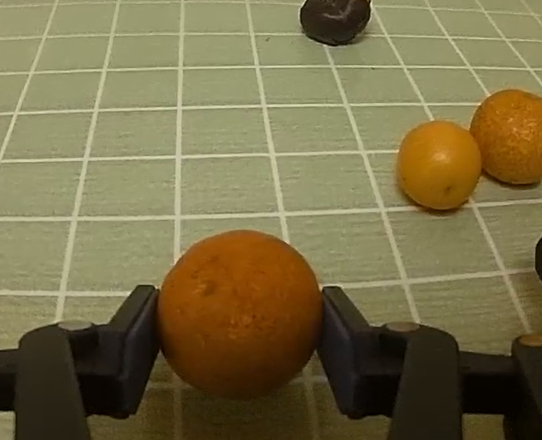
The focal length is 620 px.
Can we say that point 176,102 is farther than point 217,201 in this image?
Yes

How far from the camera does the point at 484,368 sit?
97mm

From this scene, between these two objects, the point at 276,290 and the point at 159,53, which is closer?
the point at 276,290

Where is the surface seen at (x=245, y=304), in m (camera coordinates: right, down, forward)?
(-0.005, 0.018, 0.134)

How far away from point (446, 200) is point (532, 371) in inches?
5.41

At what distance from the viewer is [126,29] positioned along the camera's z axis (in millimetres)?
317

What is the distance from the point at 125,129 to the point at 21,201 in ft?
0.189

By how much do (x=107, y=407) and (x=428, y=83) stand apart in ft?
0.787

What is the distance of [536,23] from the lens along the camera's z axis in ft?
1.178

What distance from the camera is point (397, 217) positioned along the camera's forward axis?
227 mm

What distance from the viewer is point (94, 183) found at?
23.1 cm

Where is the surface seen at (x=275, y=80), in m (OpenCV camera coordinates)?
(0.002, -0.067, 0.290)

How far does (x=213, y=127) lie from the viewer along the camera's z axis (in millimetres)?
261

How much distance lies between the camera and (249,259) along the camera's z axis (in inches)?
5.50

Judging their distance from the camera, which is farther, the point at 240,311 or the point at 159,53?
the point at 159,53

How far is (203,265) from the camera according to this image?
141 millimetres

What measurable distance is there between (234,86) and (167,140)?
0.050 m
